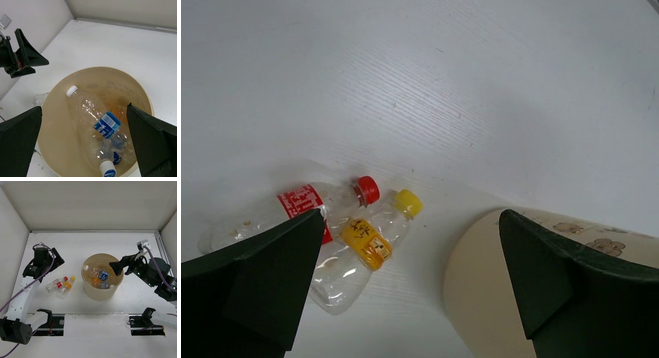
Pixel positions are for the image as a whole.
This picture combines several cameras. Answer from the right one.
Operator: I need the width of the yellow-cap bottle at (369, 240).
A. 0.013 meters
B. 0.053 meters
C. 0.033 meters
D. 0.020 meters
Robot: B
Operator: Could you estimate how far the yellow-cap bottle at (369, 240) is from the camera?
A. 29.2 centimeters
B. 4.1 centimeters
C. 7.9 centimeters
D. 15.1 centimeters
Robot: A
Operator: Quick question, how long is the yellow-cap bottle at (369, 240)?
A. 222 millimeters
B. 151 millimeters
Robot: B
